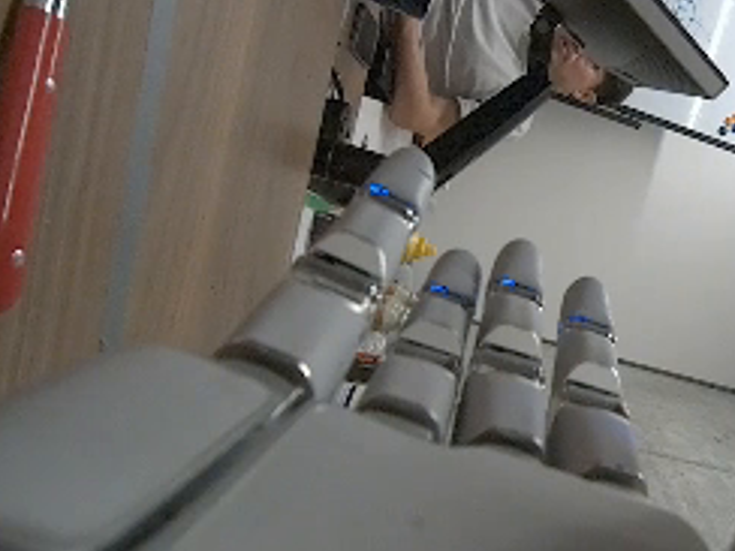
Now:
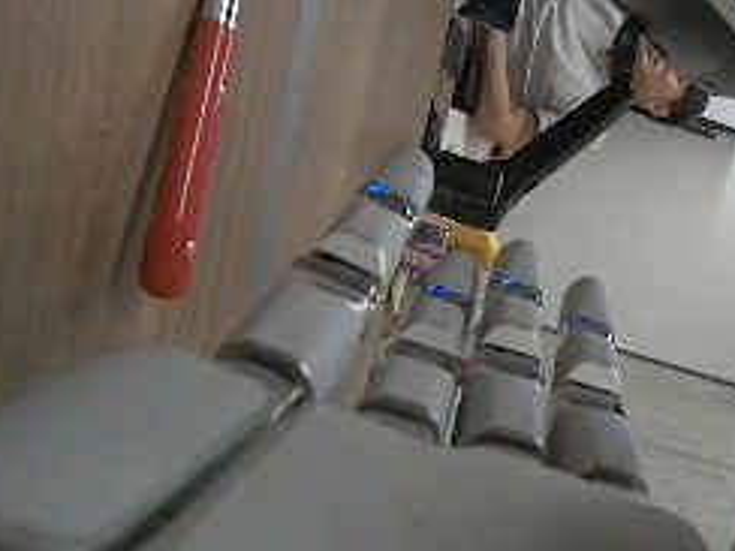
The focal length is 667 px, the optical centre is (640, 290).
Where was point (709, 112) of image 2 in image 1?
[632, 102]
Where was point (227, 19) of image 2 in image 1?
[54, 8]
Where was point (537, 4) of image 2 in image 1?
out of view
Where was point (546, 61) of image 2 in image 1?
[467, 48]
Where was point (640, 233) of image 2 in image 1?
[568, 223]
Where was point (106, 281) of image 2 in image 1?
out of view
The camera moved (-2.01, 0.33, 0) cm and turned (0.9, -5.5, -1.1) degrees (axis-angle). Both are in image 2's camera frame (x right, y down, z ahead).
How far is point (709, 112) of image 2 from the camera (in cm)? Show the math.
In image 1: (632, 102)
Lens distortion: small, but non-square pixels can throw off triangulation
Estimated depth ~ 204.1 cm
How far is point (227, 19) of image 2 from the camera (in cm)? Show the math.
In image 1: (54, 8)
Lens distortion: small, but non-square pixels can throw off triangulation
Estimated depth ~ 22.4 cm
